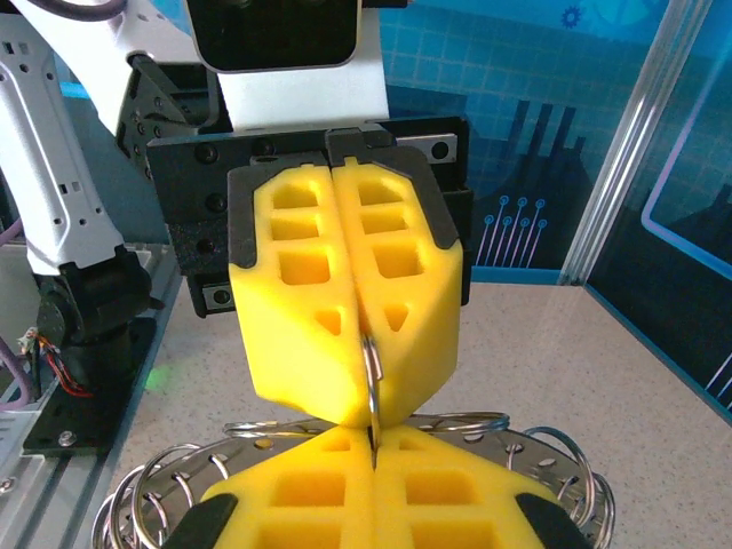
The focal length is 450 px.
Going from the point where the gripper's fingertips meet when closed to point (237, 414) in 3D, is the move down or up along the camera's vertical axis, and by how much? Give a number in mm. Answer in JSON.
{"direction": "down", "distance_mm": 106}

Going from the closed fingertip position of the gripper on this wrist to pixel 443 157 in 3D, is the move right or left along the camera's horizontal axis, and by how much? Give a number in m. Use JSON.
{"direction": "right", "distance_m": 0.024}

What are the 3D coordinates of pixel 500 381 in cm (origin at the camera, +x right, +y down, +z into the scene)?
(16.9, 13.1, 57.1)

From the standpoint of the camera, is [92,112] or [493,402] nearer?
[493,402]

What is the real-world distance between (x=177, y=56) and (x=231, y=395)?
34.4 centimetres

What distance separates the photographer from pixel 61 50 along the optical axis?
10.60 inches

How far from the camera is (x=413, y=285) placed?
0.09 meters

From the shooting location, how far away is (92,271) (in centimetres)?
39.0

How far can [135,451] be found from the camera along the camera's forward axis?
1.340ft

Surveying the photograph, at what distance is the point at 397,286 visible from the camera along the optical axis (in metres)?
0.09

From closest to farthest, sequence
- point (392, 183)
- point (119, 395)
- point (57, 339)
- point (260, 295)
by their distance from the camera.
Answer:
point (260, 295) → point (392, 183) → point (57, 339) → point (119, 395)

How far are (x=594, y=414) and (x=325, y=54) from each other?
1.828 feet

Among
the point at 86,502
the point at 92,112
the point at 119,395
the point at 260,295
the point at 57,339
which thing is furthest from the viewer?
the point at 92,112

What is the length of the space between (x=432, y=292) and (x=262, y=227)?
4.1cm

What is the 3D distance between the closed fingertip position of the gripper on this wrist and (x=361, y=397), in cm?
1.9

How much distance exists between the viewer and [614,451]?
49.4 cm

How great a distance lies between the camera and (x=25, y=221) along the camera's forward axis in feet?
1.20

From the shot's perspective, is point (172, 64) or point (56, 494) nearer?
point (172, 64)

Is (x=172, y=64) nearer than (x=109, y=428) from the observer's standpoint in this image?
Yes

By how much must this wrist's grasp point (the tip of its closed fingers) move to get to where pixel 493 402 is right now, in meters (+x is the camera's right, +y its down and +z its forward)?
(0.150, 0.113, 0.444)

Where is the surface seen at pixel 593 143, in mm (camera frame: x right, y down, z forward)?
(397, -239, 782)

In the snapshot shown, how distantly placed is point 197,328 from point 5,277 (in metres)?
0.29

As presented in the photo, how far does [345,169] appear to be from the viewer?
11.6cm

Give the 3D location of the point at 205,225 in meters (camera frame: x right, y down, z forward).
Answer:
(-0.050, -0.017, 0.139)

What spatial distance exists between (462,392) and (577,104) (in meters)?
0.53

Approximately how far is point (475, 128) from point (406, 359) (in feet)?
2.38

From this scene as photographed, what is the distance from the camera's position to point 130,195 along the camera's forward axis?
69.2cm
